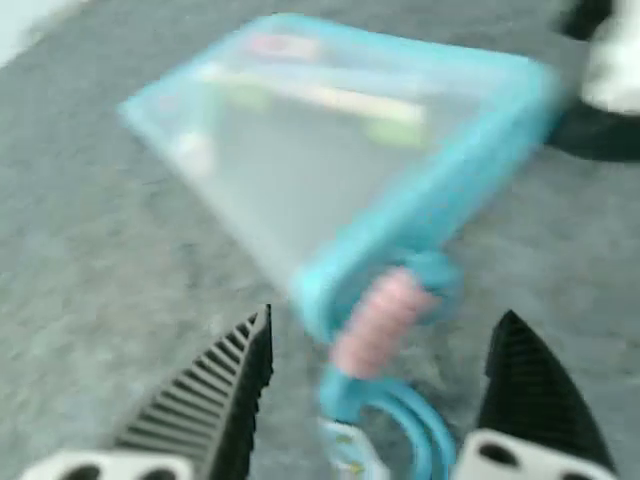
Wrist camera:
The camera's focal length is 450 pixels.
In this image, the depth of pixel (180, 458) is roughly 75 mm.
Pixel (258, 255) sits 244 mm from the camera.
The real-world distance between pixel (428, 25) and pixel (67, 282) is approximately 276 mm.
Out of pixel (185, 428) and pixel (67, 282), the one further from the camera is pixel (67, 282).
